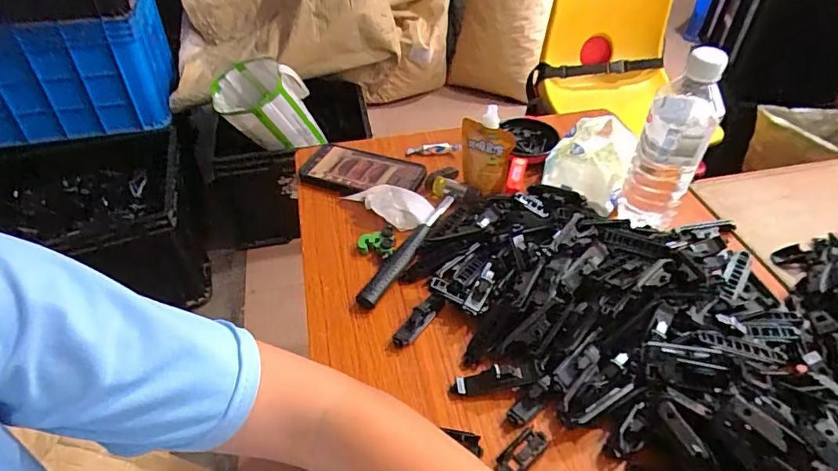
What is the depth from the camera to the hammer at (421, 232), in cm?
57.3
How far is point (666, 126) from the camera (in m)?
0.505
